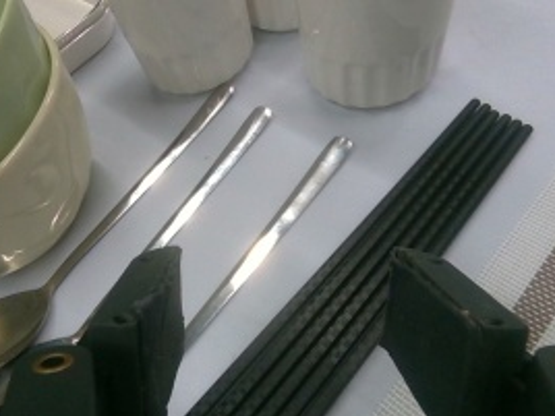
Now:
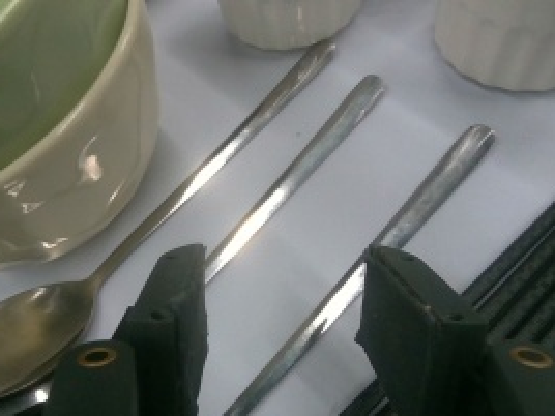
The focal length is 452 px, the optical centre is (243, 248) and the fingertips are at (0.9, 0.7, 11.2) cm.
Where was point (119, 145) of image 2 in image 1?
[56, 176]
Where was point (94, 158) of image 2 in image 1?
[36, 186]
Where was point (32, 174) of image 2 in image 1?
out of view
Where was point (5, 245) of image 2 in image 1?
out of view
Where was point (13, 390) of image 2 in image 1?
out of view
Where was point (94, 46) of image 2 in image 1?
[25, 104]
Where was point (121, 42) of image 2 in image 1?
[46, 98]
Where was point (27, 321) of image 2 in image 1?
out of view
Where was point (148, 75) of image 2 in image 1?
[74, 121]
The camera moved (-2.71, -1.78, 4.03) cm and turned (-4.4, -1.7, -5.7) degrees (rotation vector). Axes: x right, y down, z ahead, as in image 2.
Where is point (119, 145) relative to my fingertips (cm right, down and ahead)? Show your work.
Same point in image 1: (56, 176)
Lens distortion: small
Corrected for the turn = (56, 176) rotated by (4.4, 1.7, 5.7) degrees = (78, 123)
Parallax in x = 78 - 119 = -41 px
Pixels from centre = 78 - 243 = -165 px
Depth = (focal length × move right - pixels from centre × move ahead) / parallax = (452 × (-2.71) - (-165) × 4.03) / (-41) = (-1224.92 - (-664.95)) / (-41) = -559.97 / (-41) = 13.7 cm
Right of the camera = (x - centre x) × depth / focal length = (119 - 243) × 13.7 / 452 = -3.8 cm
Down from the camera = (y - centre y) × depth / focal length = (145 - 248) × 13.7 / 452 = -3.1 cm
Offset = (right, down, depth) - fingertips = (-3.8, -3.1, 13.7) - (0.9, 0.7, 11.2) = (-4.7, -3.8, 2.5) cm
Would closing now pinch that exact spot? no
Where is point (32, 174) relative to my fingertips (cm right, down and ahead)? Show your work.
Same point in image 1: out of view, so can't triangulate
Depth by eye ≈ 10.4 cm
Right of the camera = (x - centre x) × depth / focal length = (32 - 243) × 10.4 / 452 = -4.9 cm
Down from the camera = (y - centre y) × depth / focal length = (174 - 248) × 10.4 / 452 = -1.7 cm
Offset = (right, down, depth) - fingertips = (-4.9, -1.7, 10.4) - (0.9, 0.7, 11.2) = (-5.8, -2.4, -0.8) cm
Would closing now pinch that exact spot? no
